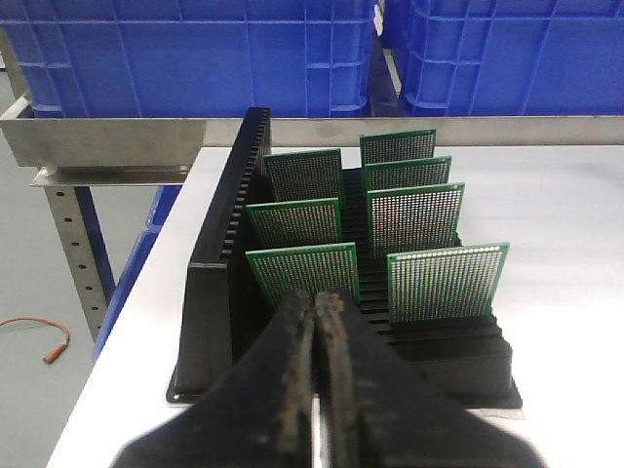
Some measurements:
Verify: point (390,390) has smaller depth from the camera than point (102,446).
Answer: yes
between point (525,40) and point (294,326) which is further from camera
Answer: point (525,40)
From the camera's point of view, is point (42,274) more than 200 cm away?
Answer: no
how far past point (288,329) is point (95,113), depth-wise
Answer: ~48.6 cm
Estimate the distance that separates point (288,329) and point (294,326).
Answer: ~0.2 cm
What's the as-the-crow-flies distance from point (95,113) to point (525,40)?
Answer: ~49.7 cm
